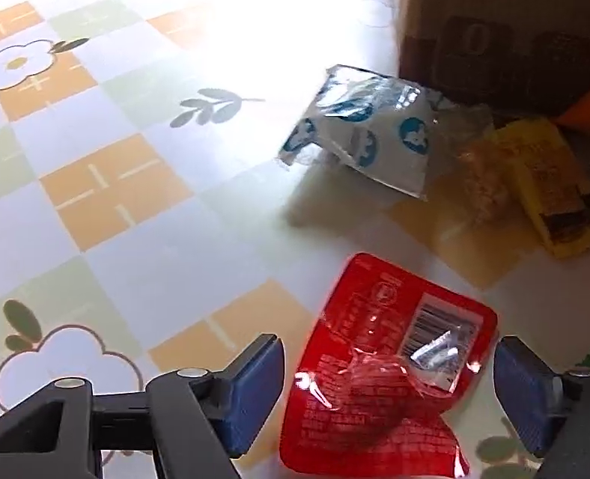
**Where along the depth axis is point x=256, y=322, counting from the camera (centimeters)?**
That's 20 cm.

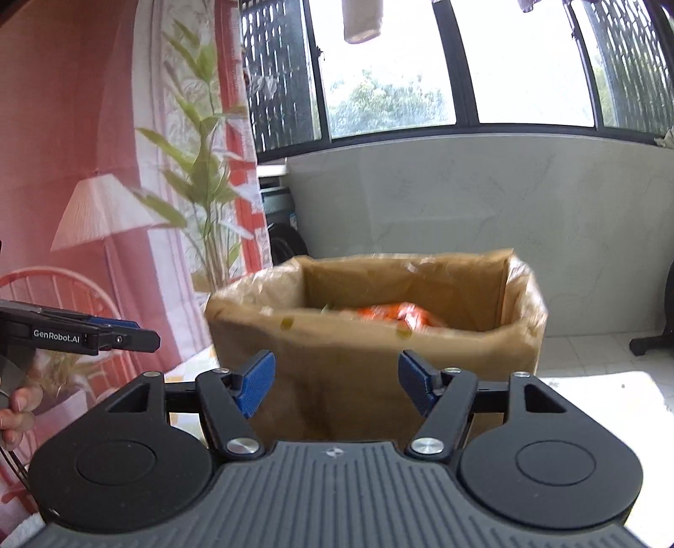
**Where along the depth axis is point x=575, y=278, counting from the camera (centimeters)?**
That's 119 cm.

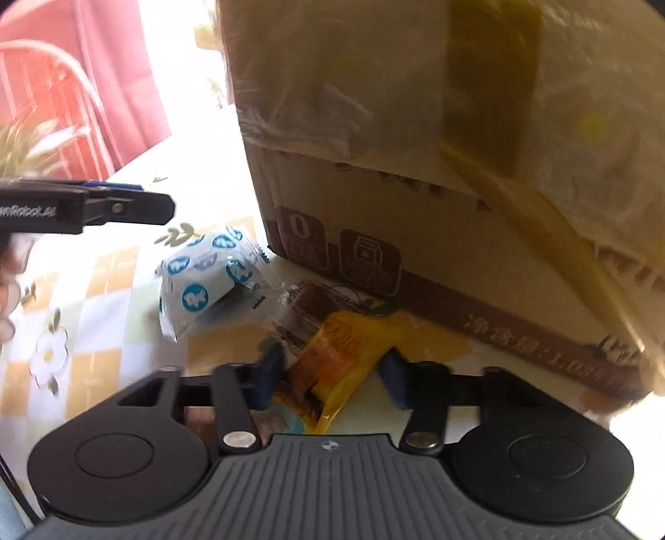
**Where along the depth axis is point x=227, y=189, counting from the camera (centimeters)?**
That's 29 cm.

